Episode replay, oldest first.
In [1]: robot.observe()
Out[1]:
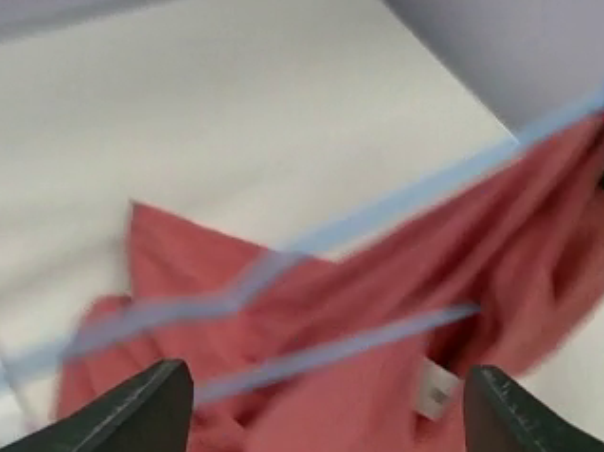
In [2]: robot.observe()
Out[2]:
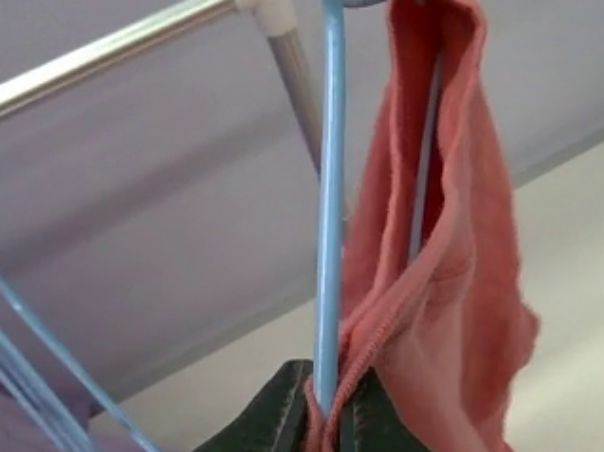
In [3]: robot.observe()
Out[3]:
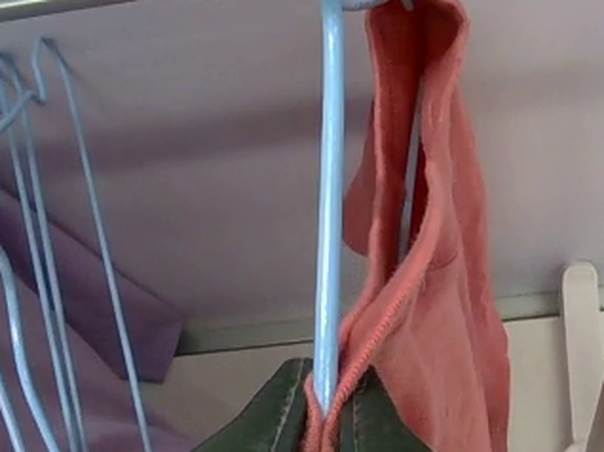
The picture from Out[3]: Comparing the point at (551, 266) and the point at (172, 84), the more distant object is the point at (551, 266).
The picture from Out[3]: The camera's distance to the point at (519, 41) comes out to 446 millimeters.
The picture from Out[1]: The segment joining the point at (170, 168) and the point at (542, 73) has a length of 435 millimeters.
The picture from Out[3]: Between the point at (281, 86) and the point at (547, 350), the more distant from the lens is the point at (547, 350).
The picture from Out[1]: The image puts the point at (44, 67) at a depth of 678 millimeters.
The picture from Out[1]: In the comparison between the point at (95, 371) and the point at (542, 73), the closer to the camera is the point at (95, 371).
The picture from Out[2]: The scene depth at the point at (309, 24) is 722 millimeters.
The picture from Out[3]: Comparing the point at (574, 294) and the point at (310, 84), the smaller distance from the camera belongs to the point at (310, 84).
